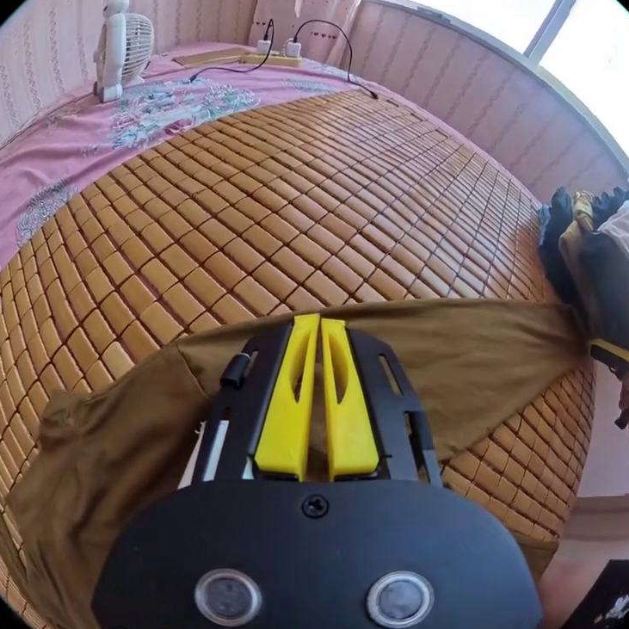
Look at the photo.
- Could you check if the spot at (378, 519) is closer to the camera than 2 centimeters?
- No.
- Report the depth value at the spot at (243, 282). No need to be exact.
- Approximately 21 centimeters.
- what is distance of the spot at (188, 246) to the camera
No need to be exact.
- Approximately 21 centimeters.
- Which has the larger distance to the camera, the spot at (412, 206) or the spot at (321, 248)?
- The spot at (412, 206).
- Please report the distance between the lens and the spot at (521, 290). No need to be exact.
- Approximately 29 centimeters.
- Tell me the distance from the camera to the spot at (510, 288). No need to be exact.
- Approximately 28 centimeters.
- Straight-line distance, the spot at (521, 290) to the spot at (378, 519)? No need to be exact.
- Approximately 40 centimeters.
